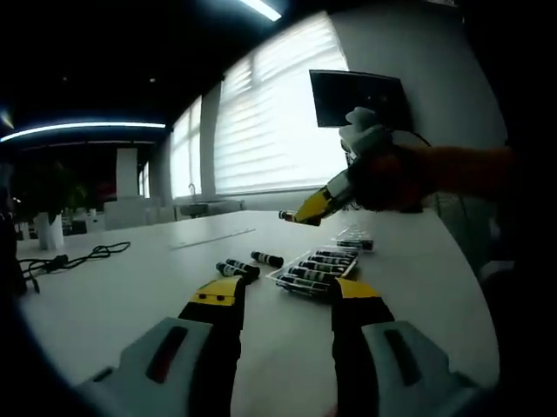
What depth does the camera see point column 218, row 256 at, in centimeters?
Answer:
38.1 cm.
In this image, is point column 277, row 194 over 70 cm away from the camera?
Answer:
Yes.
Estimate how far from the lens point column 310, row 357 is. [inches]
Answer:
4.4 in.
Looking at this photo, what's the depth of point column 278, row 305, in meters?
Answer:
0.201 m.
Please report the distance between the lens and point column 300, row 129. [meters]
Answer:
1.330 m.
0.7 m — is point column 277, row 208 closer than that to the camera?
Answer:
No.
